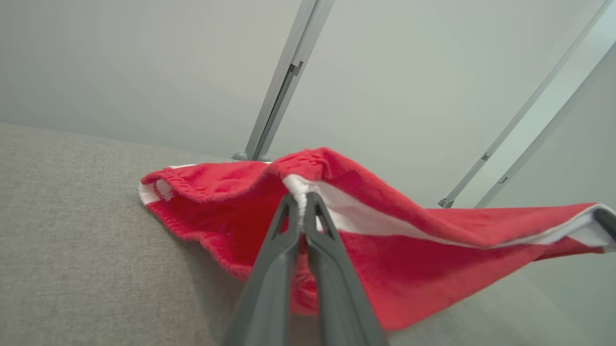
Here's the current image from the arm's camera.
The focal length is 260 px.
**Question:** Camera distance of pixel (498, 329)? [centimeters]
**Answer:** 28.9

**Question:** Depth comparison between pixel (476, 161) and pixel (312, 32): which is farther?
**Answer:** pixel (476, 161)

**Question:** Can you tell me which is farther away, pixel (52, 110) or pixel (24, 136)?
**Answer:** pixel (52, 110)

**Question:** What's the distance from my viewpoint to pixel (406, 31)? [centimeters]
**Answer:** 66.9

